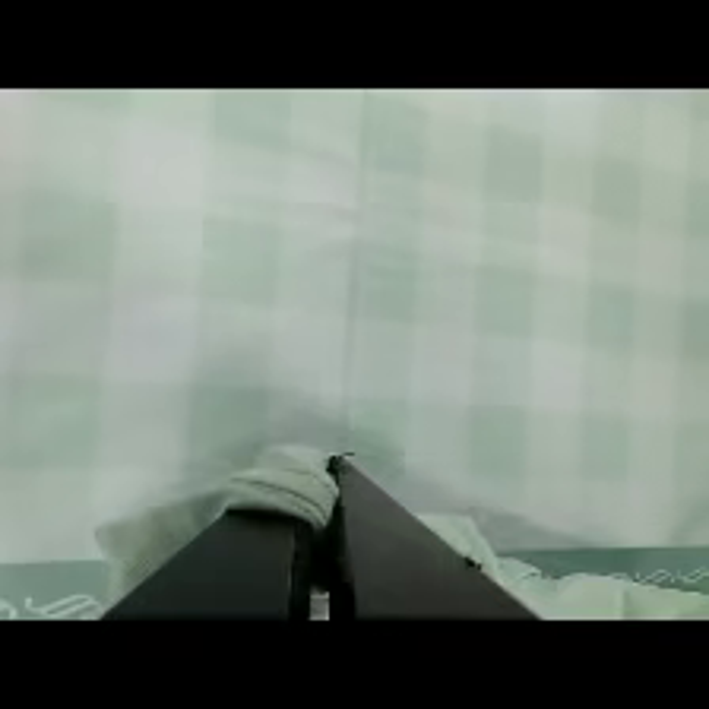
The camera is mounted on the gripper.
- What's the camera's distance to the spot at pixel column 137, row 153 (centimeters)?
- 34.8cm
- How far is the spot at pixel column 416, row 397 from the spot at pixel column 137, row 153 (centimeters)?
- 18.3cm
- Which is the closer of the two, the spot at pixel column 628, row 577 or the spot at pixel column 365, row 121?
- the spot at pixel column 365, row 121
